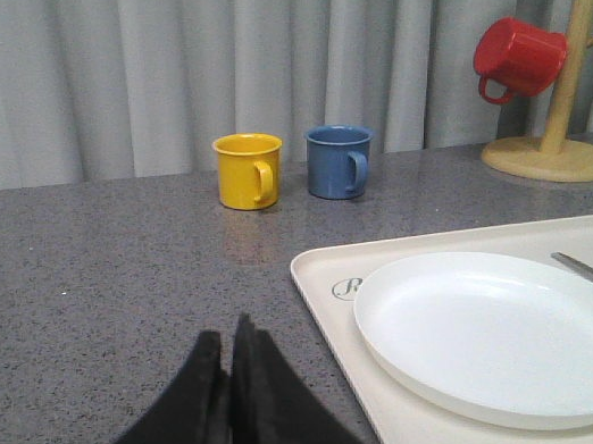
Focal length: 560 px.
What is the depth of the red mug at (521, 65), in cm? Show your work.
True size ≈ 9.5 cm
Endpoints: (475, 51), (556, 77)
Size in the image = √((556 − 475)² + (77 − 51)²) = 85 px
Depth = focal length × true size / size in the image = 560 × 9.5 / 85 = 62.6 cm
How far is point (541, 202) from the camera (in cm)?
59.8
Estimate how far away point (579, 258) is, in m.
0.482
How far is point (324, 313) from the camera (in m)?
0.422
